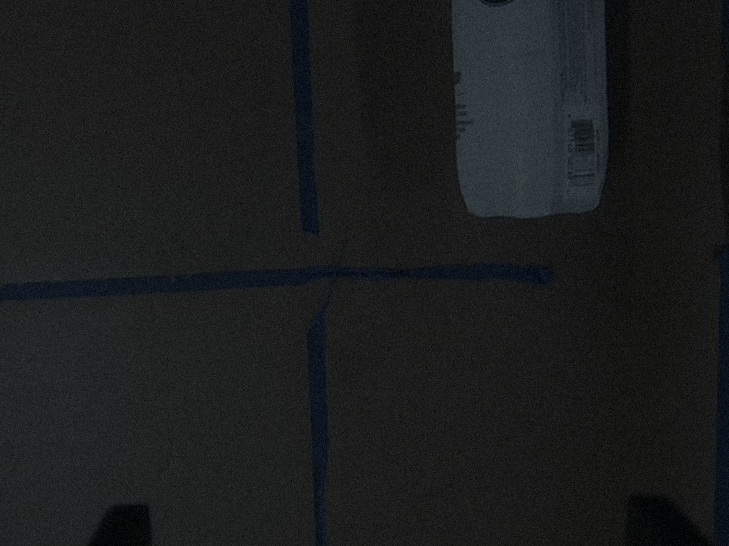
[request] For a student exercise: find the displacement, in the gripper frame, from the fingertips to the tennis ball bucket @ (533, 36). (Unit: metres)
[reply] 0.081 m to the right / 0.129 m up / 0.213 m forward
